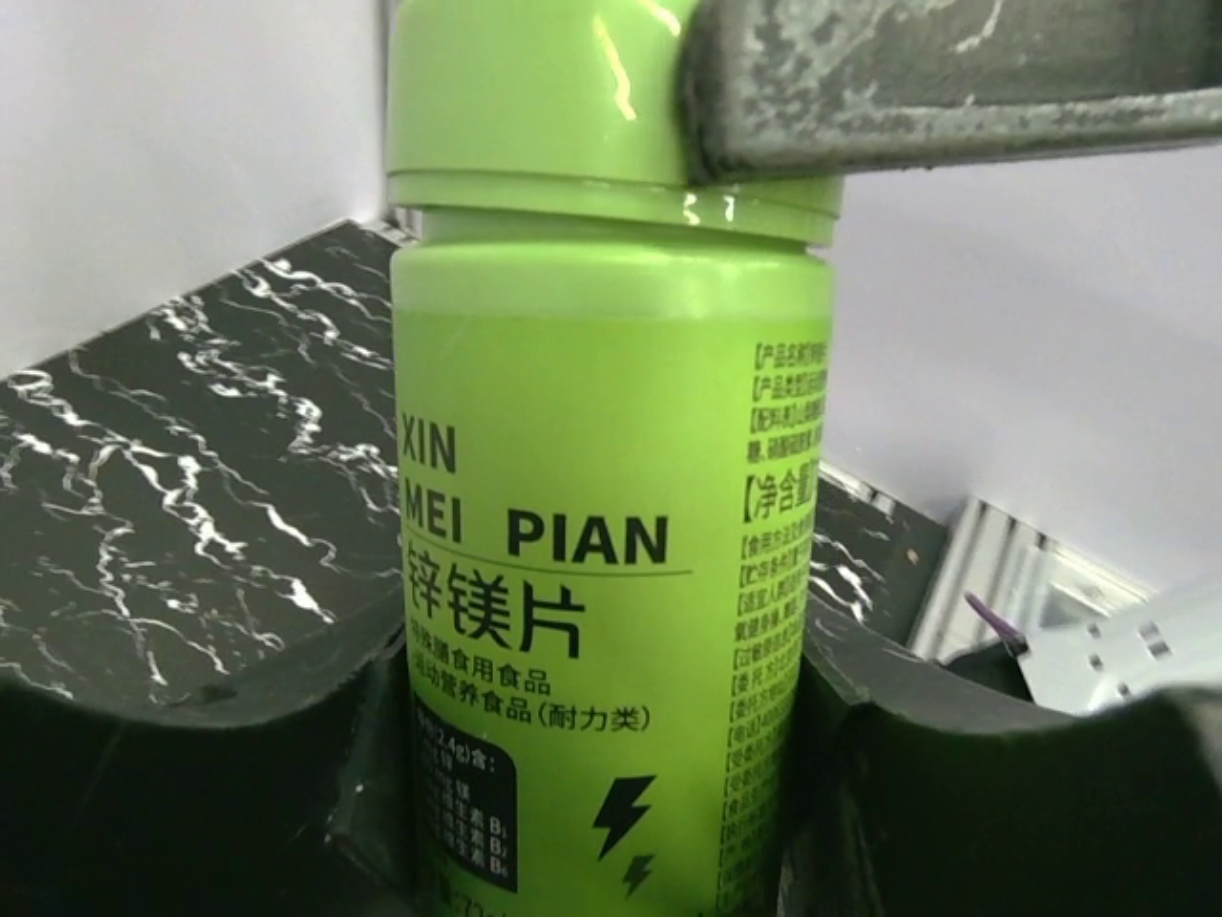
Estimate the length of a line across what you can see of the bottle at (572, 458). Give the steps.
Physical size ~ 4.4 cm
Edge pixels: (400, 458), (818, 458)
Apparent size = 818 - 400 = 418 px
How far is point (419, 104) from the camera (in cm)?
6.5
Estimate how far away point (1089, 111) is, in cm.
6.1
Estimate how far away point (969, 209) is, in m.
0.581
